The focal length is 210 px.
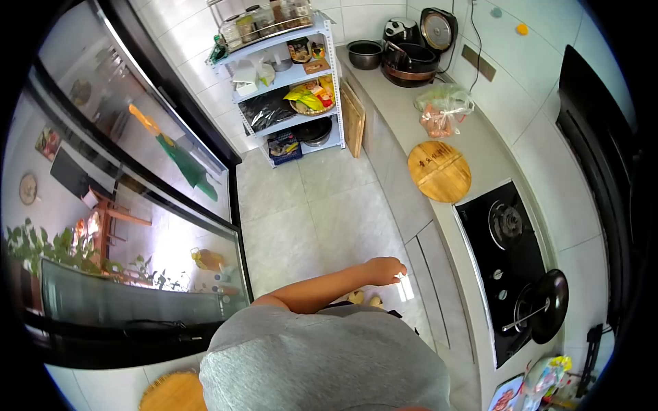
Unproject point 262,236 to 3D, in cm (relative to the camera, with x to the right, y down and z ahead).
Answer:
(-50.2, 26.4, 163.3)

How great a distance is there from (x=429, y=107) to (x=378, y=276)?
91.0 cm

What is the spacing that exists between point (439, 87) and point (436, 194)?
2.154 feet

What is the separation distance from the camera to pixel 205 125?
1.426 metres

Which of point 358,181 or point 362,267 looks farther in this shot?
point 358,181

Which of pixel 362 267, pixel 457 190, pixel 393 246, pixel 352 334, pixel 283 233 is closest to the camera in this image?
pixel 352 334

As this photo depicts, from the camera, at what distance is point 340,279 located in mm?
442

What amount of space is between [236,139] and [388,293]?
1.817 m

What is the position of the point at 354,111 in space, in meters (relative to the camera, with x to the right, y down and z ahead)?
(0.210, -0.665, 1.411)

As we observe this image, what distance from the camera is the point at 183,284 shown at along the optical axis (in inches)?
46.61

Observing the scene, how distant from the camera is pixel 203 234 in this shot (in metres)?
1.643

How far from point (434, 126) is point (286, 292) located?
947 mm

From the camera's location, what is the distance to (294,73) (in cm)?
112.4

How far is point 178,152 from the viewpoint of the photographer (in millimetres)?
1163

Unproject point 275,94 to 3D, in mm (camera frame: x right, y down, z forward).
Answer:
(-370, -812, 1382)

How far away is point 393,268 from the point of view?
1.593ft

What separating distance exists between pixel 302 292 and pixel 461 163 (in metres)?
0.850

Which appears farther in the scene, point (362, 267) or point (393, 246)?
point (393, 246)

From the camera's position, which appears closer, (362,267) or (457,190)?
(362,267)

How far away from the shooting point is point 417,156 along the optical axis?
0.845 metres

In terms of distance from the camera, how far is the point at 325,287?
428mm

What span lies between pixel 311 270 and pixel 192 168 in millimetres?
1190

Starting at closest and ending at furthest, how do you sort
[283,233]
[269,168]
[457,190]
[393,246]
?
[457,190], [393,246], [283,233], [269,168]
